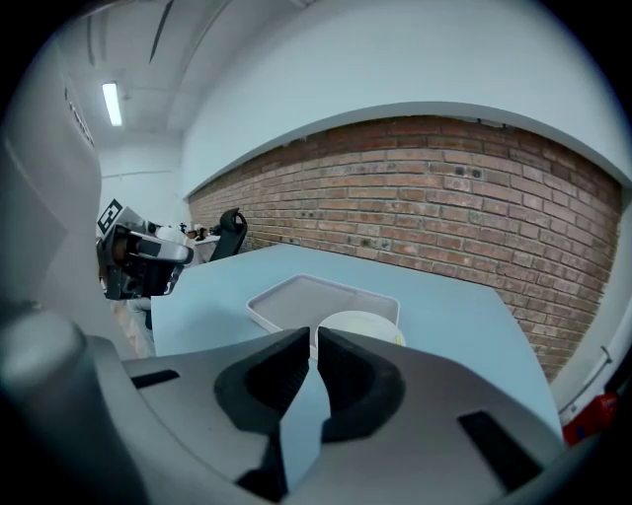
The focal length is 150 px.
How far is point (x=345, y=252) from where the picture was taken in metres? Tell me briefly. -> Roughly 0.803 m from the viewpoint.
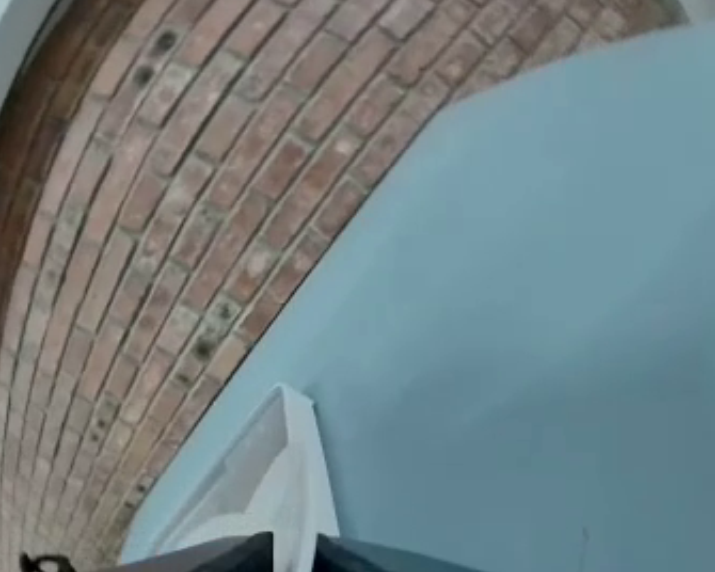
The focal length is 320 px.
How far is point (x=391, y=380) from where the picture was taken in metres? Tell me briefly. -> Roughly 0.198 m from the viewpoint.
